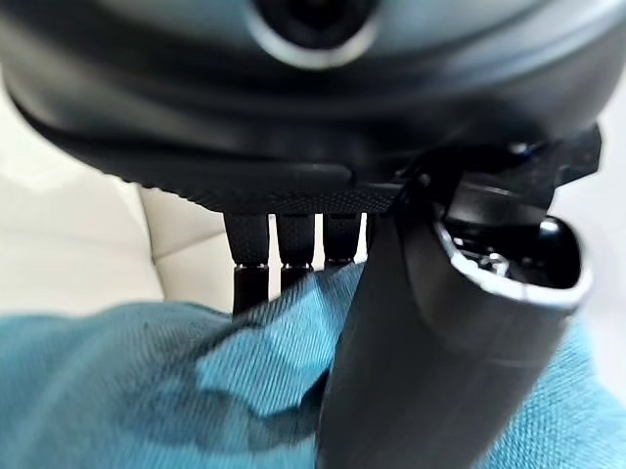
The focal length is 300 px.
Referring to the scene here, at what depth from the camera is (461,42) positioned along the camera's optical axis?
4.2 cm

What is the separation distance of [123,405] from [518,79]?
4.74 inches

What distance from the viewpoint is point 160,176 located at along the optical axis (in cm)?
6.3

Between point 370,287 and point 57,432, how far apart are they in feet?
0.333

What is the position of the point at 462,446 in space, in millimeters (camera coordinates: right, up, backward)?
(30, -44, -66)

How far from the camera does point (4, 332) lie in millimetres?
103

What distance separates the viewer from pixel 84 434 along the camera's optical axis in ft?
0.275

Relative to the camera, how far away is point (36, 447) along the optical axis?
0.084 metres

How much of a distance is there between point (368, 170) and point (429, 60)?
0.022m

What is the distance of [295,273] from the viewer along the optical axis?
5.42 inches

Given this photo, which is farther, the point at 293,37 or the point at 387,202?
the point at 387,202

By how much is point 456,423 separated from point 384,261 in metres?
0.037

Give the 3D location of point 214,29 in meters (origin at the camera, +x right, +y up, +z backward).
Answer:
(-0.015, 0.029, -0.040)

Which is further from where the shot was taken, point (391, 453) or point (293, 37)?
point (391, 453)

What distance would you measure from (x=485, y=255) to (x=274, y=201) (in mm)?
52

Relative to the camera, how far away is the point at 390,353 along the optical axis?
6.3 cm

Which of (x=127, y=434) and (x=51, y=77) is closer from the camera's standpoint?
(x=51, y=77)

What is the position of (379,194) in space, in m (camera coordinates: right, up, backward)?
(0.012, 0.012, -0.071)

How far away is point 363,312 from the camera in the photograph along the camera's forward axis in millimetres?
69

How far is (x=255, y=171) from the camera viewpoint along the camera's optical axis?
0.203ft

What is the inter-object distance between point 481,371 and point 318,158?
0.166ft
